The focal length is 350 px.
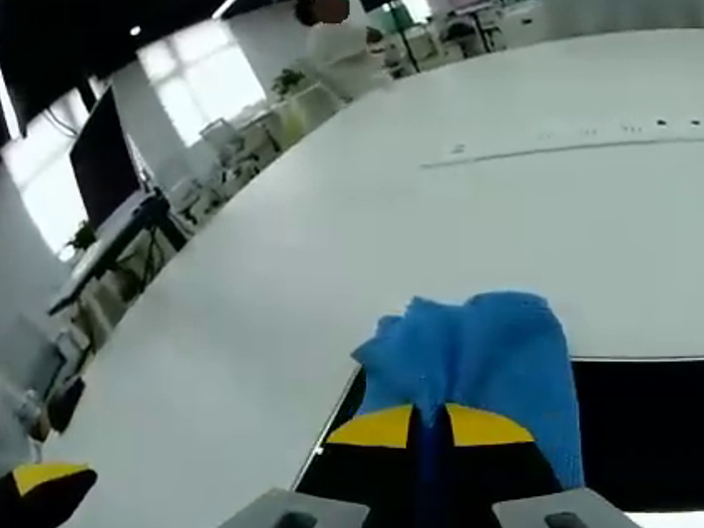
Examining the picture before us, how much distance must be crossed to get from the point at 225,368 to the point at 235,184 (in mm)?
3712

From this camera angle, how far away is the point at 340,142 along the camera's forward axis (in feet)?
1.817

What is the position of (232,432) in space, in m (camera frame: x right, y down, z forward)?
(-0.076, 0.100, 0.187)

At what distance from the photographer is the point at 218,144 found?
347.8 centimetres

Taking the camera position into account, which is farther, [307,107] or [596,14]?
[307,107]

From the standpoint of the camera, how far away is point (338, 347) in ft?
0.650

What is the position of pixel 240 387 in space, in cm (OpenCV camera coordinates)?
(-7.6, 8.0, 21.5)

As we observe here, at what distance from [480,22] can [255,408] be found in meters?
3.050

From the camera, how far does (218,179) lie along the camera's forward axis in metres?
4.006

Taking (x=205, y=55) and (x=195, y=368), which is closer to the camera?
(x=195, y=368)

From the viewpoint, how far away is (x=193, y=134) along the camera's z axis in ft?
13.491

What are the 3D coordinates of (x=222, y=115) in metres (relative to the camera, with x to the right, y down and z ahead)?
(-1.868, -1.994, 4.340)

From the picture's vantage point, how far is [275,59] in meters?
4.755

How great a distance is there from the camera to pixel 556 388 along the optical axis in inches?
3.79

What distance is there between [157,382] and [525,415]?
30.6 cm

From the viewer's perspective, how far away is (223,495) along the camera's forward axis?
15.3cm

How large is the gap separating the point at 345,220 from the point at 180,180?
446.0cm

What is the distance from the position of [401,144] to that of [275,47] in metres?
5.571

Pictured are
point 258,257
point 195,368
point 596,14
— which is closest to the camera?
point 195,368

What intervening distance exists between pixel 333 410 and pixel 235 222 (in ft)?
1.319

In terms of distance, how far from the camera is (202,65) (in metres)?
4.081

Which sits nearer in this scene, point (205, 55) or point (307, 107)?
point (307, 107)

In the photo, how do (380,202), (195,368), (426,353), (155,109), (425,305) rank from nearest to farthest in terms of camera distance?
1. (426,353)
2. (425,305)
3. (195,368)
4. (380,202)
5. (155,109)
